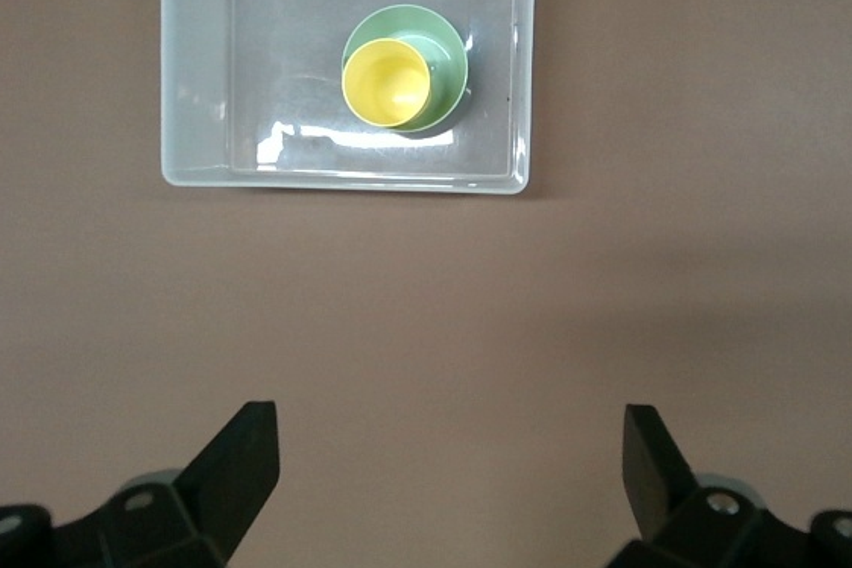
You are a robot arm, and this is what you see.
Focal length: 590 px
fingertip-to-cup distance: 0.413 m
